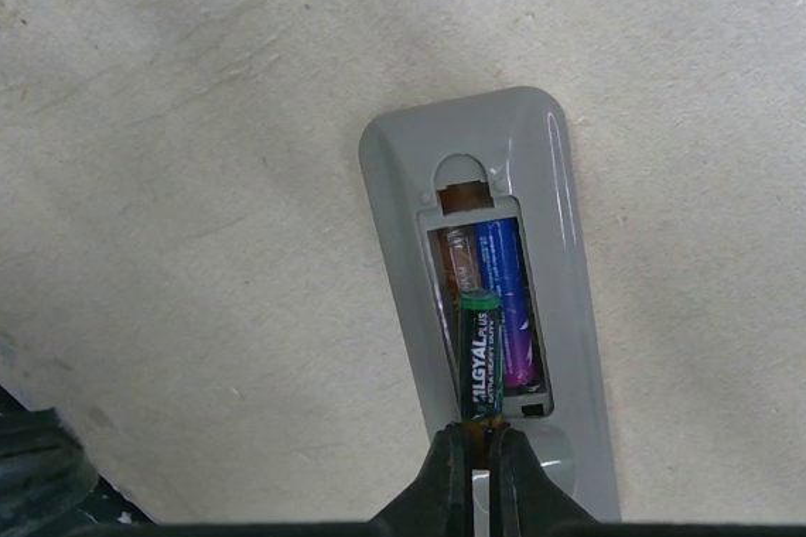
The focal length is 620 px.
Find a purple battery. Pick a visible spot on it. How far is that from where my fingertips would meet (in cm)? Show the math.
Where the fingertips would meet: pixel (485, 427), depth ≈ 14.8 cm
Purple battery: pixel (497, 232), depth ≈ 14.1 cm
Ahead = object depth - fingertip depth = 14.1 - 14.8 = -0.7 cm
Right of the fingertips ≈ 0.3 cm
Down from the fingertips ≈ -4.6 cm
Distance = √(ahead² + right² + down²) = √((-0.7)² + 0.3² + (-4.6)²) = 4.7 cm
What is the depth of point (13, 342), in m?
0.190
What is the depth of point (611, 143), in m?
0.152
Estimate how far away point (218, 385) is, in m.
0.188
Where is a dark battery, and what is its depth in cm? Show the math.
Pixel: (480, 322)
Edges: (480, 290), (480, 419)
Size in pixels = 419 - 290 = 129 px
Real size ≈ 3.0 cm
Distance = focal length · real size / size in pixels = 620 · 3.0 / 129 = 14.4 cm
